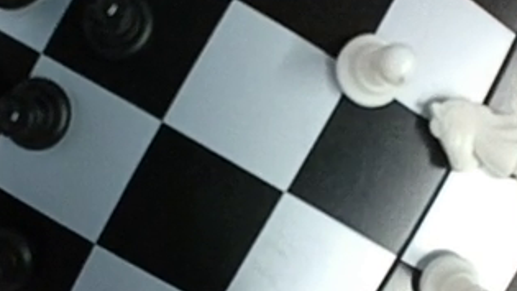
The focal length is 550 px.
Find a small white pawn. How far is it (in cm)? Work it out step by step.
Pixel: (375, 66)
Endpoints: (361, 104), (383, 40)
Apparent span = √((383 − 361)² + (104 − 40)²) = 68 px
Physical span ≈ 1.5 cm
Depth = focal length × physical span / apparent span = 550 × 1.5 / 68 = 12.1 cm
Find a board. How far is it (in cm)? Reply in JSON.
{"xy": [217, 206], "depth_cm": 12.4}
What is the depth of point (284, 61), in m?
0.120
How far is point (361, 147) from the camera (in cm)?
12.4
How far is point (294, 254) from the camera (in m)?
0.126
